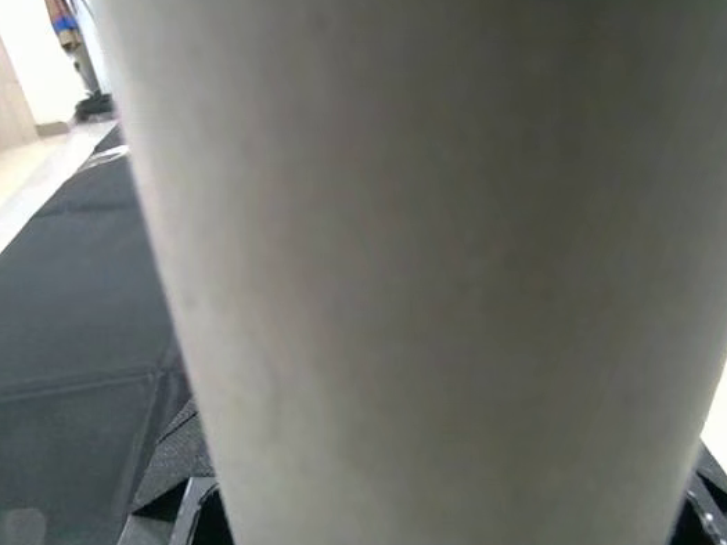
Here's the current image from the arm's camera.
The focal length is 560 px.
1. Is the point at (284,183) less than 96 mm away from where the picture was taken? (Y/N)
Y
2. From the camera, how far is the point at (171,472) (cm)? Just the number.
6.8
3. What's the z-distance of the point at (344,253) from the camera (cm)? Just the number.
4.5
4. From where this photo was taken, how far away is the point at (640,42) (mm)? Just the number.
38
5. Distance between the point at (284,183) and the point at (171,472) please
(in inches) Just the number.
1.7
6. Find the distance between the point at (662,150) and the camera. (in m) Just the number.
0.041
